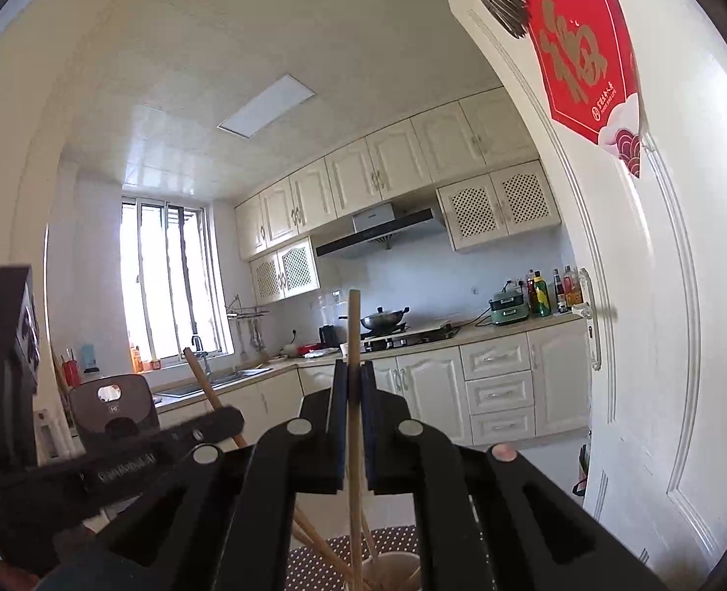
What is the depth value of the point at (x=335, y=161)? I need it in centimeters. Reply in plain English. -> The point at (x=335, y=161) is at a depth of 215.1 cm.
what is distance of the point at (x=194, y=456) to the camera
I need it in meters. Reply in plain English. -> From the lens, the point at (x=194, y=456) is about 0.060 m away.
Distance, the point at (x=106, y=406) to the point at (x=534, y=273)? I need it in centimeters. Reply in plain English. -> The direct distance between the point at (x=106, y=406) and the point at (x=534, y=273) works out to 228.0 cm.
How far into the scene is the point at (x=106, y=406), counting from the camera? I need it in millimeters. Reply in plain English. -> From the lens, the point at (x=106, y=406) is about 546 mm away.
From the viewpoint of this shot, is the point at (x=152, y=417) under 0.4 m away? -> No
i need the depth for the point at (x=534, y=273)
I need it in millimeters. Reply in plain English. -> Looking through the camera, the point at (x=534, y=273) is about 1817 mm away.
